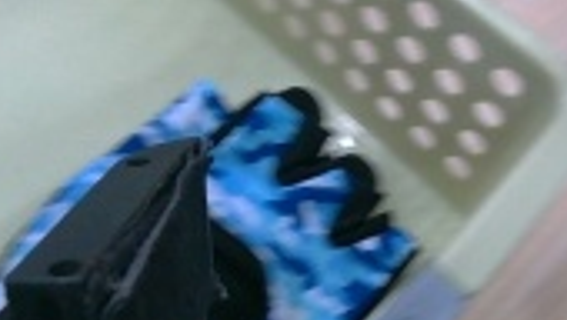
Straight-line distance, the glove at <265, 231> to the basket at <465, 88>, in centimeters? around 7.2 cm
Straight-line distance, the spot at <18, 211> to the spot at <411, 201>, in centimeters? around 12.5 cm
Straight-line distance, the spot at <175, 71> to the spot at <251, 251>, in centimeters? around 8.7 cm
